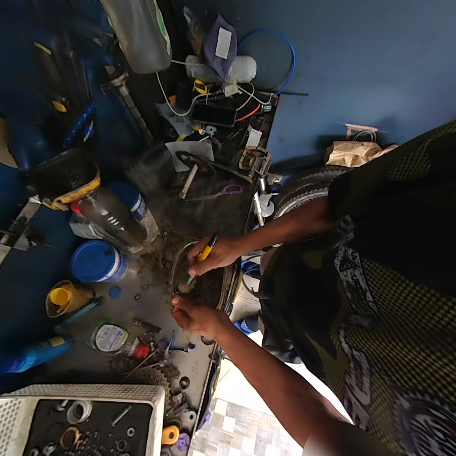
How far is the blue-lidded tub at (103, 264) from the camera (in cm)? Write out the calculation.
Opposite edges: (70, 262), (128, 262)
Physical size across the line of sight ≈ 16.2 cm
Size in pixels = 128 - 70 = 58 px
Focal length ≈ 190 px
Distance = focal length × physical size / size in pixels = 190 × 16.2 / 58 = 53.1 cm
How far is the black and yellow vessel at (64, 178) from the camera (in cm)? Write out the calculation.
Opposite edges: (37, 194), (95, 161)
Physical size across the line of sight ≈ 11.6 cm
Size in pixels = √((95 - 37)² + (194 - 161)²) = 67 px
Distance = focal length × physical size / size in pixels = 190 × 11.6 / 67 = 32.9 cm
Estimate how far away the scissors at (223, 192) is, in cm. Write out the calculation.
Opposite edges: (185, 198), (242, 187)
Physical size across the line of sight ≈ 19.7 cm
Size in pixels = √((242 - 185)² + (198 - 187)²) = 58 px
Distance = focal length × physical size / size in pixels = 190 × 19.7 / 58 = 64.5 cm
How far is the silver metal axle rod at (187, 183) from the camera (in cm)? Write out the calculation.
Opposite edges: (196, 164), (180, 198)
Physical size across the line of sight ≈ 12.0 cm
Size in pixels = √((196 - 180)² + (198 - 164)²) = 38 px
Distance = focal length × physical size / size in pixels = 190 × 12.0 / 38 = 60.0 cm
